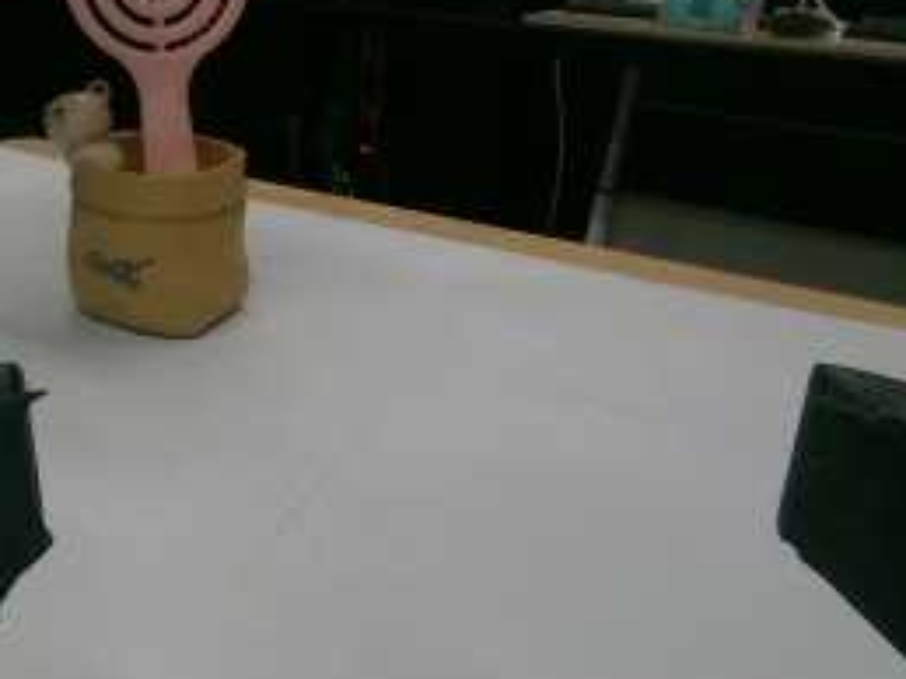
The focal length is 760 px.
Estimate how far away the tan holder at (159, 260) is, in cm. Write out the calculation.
Physical span ≈ 7.5 cm
Edge pixels: (71, 234), (243, 234)
Apparent span = 243 - 71 = 172 px
Distance from the camera = focal length * physical span / apparent span = 760 * 7.5 / 172 = 33.1 cm
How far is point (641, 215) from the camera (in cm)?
164.0
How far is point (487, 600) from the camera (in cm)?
21.9
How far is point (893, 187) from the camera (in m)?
1.40
